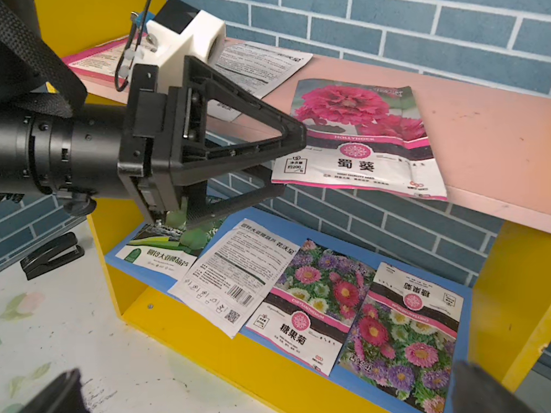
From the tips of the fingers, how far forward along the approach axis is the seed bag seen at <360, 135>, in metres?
0.219
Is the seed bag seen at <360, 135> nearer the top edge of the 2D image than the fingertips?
yes
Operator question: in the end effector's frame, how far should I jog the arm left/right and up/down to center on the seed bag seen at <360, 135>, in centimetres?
right 8.0, down 2.4
